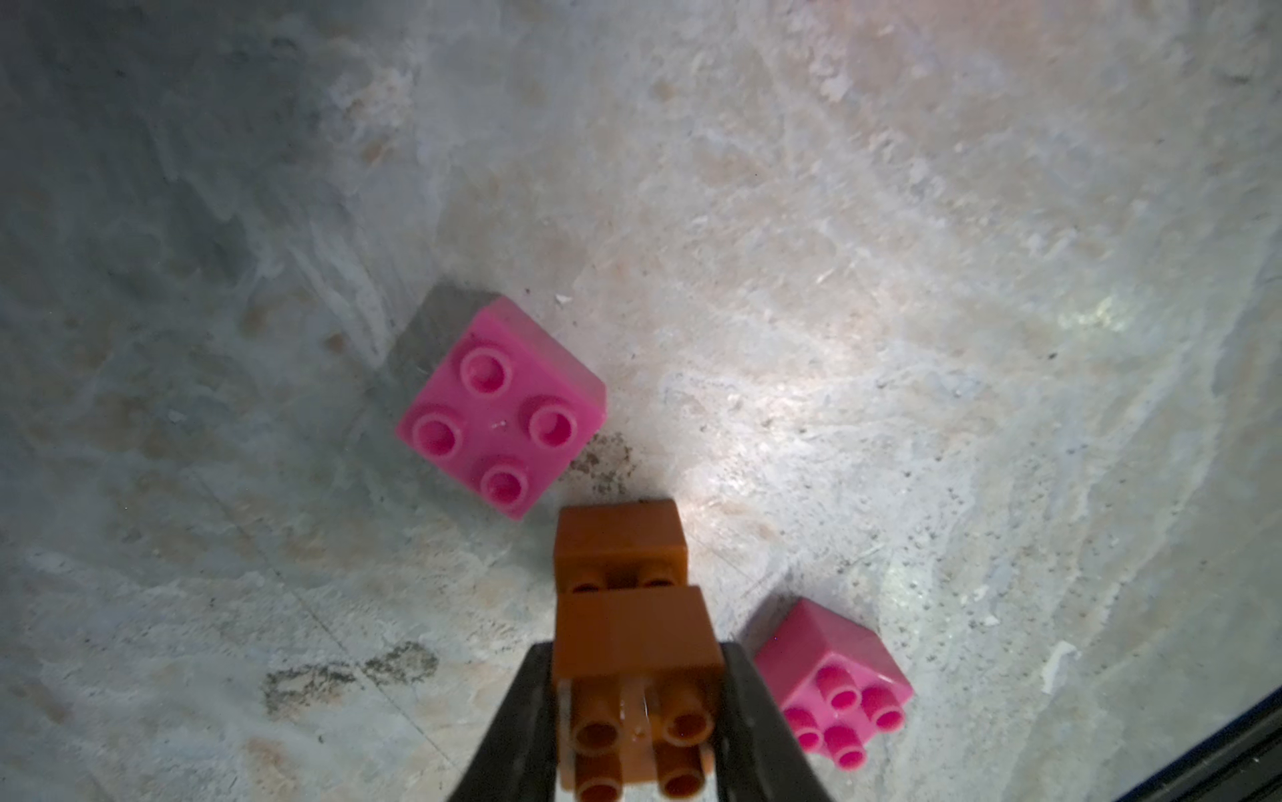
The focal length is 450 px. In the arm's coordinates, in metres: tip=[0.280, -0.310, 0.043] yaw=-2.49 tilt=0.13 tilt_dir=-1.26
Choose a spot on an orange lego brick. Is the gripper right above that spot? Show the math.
Orange lego brick: at (621, 544)
Spot straight below the gripper: (633, 662)
Offset right in the picture ≈ -0.003 m
Offset up in the picture ≈ 0.016 m
Picture right, in the arm's axes = (cos(yaw), sin(yaw)) = (cos(-2.49), sin(-2.49)) = (-0.795, -0.606)
Picture up, in the arm's axes = (-sin(yaw), cos(yaw)) = (0.606, -0.795)
Move = offset right * picture right + offset up * picture up = -0.003 * (-0.795, -0.606) + 0.016 * (0.606, -0.795) = (0.012, -0.011) m
Target = tip + move = (0.280, -0.310) + (0.012, -0.011) = (0.292, -0.321) m
Distance to move = sqrt(0.012^2 + (-0.011)^2) = 0.016 m
Lined up (within 0.02 m)? 0.016 < 0.02, so yes
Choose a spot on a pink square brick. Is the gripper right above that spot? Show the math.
Pink square brick: at (505, 416)
Spot straight below the gripper: (633, 662)
Offset right in the picture ≈ -0.026 m
Offset up in the picture ≈ 0.047 m
Picture right, in the arm's axes = (cos(yaw), sin(yaw)) = (cos(-2.49), sin(-2.49)) = (-0.795, -0.606)
Picture up, in the arm's axes = (-sin(yaw), cos(yaw)) = (0.606, -0.795)
Move = offset right * picture right + offset up * picture up = -0.026 * (-0.795, -0.606) + 0.047 * (0.606, -0.795) = (0.049, -0.022) m
Target = tip + move = (0.280, -0.310) + (0.049, -0.022) = (0.329, -0.332) m
Distance to move = sqrt(0.049^2 + (-0.022)^2) = 0.054 m
Lined up (within 0.02 m)? 0.054 >= 0.02, so no
